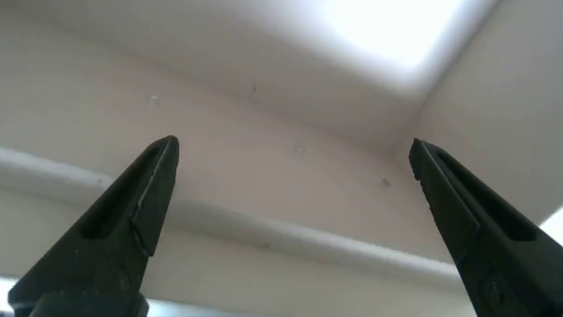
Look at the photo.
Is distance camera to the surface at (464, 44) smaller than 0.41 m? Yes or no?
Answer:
Yes.
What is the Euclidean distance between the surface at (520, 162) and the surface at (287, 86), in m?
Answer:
0.164 m.
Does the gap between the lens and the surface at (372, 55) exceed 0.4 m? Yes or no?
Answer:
No.
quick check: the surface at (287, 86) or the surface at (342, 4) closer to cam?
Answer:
The surface at (342, 4).
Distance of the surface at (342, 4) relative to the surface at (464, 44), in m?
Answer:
0.103 m.
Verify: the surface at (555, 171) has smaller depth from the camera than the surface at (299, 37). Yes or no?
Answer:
Yes.
